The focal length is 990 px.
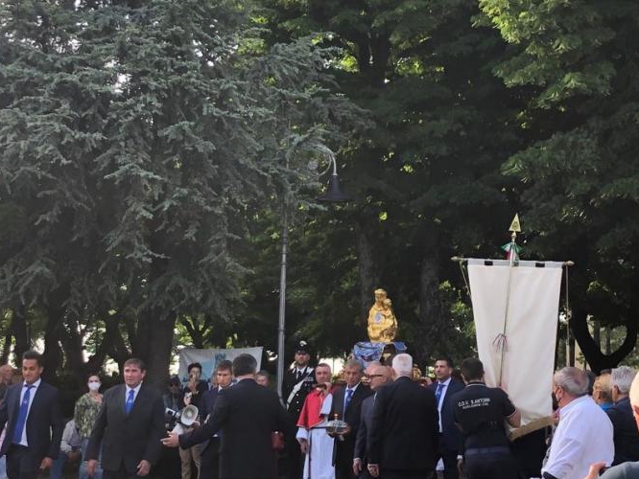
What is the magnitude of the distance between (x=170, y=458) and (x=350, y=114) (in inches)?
341

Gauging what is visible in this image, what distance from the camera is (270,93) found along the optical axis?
791 inches

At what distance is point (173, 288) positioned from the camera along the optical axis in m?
19.4

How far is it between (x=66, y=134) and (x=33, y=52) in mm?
1912

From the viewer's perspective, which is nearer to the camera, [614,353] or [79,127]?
[79,127]

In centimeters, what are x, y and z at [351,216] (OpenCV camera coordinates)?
(78, -57, 2407)

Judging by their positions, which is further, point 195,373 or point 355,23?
point 355,23

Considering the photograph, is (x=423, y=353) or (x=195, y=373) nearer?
(x=195, y=373)

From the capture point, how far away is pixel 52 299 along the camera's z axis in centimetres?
2135

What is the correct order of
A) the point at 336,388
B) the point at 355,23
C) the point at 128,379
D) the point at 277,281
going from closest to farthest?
1. the point at 128,379
2. the point at 336,388
3. the point at 355,23
4. the point at 277,281

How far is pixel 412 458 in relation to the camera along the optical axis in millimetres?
9577

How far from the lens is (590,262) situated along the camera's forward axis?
77.9ft

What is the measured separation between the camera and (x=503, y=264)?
456 inches

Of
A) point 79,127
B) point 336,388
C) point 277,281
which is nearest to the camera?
point 336,388

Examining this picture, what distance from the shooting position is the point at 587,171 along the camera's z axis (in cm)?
1814

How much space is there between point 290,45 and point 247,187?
10.4 ft

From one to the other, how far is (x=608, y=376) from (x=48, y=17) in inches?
537

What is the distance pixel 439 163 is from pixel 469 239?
6.15ft

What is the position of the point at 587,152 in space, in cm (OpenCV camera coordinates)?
(490, -159, 1809)

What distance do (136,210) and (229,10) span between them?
16.1 ft

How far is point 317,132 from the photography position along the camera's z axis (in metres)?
19.9

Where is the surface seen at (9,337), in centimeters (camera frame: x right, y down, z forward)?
(-1307, 414, 4207)

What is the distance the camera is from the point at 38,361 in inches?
425
